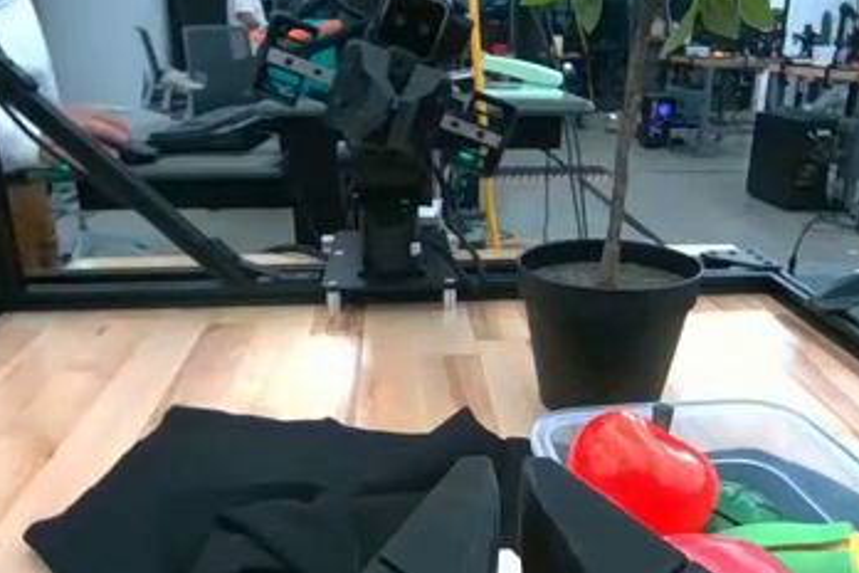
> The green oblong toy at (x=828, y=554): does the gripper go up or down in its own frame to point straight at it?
Down.
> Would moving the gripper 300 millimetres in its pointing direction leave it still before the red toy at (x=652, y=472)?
Nope.
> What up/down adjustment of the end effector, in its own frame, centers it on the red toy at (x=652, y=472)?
0.080 metres down.
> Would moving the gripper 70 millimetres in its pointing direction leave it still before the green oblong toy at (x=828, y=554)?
Yep.
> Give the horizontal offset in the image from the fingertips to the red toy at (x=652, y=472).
0.063 metres right.
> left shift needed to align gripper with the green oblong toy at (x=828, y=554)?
Nope.
